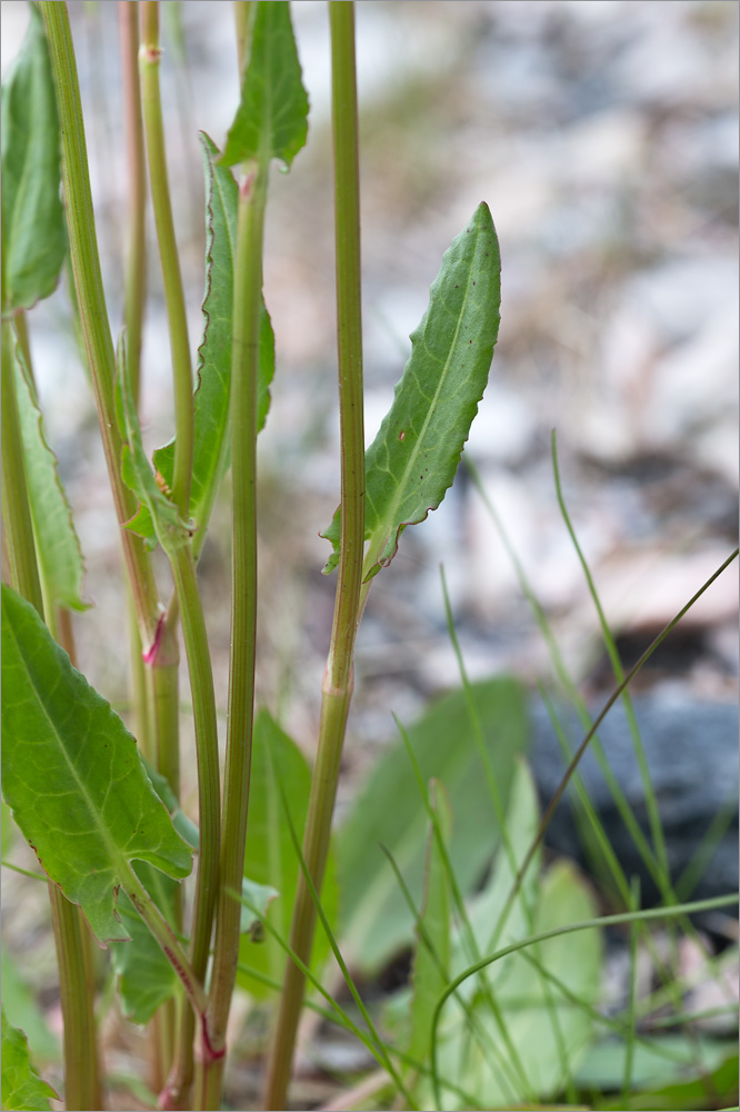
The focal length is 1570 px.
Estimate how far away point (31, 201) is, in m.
0.171
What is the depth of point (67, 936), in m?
0.208
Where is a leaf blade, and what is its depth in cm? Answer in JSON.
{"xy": [435, 396], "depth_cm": 19.7}
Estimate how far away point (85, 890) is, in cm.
19.9
